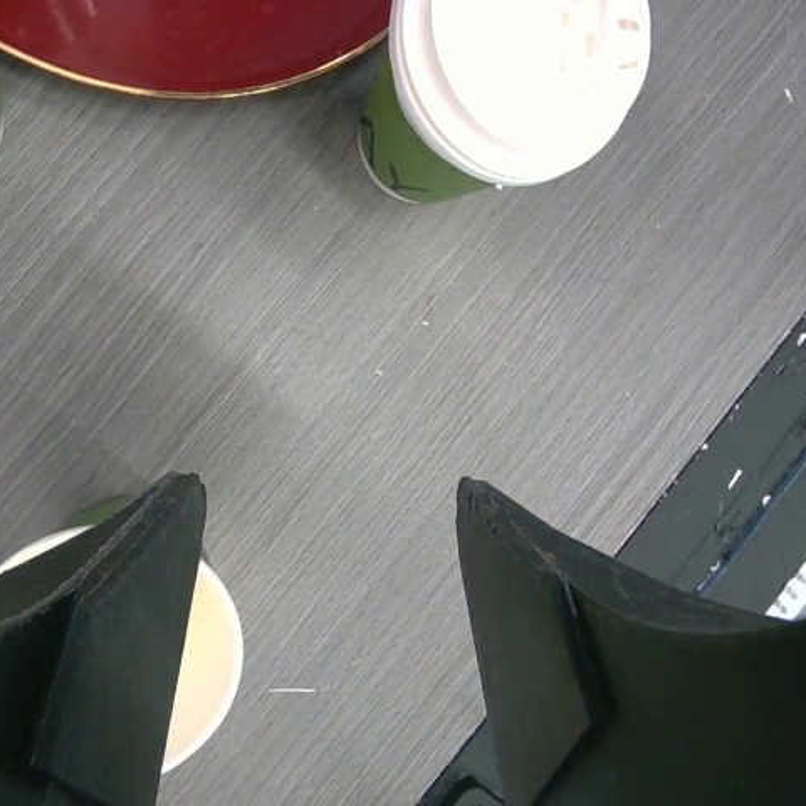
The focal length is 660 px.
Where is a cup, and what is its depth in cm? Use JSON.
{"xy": [496, 93], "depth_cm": 20.8}
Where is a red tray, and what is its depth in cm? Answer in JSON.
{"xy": [170, 49], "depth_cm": 29.1}
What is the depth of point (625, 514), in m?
0.372
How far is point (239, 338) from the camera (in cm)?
31.6
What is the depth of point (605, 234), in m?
0.353
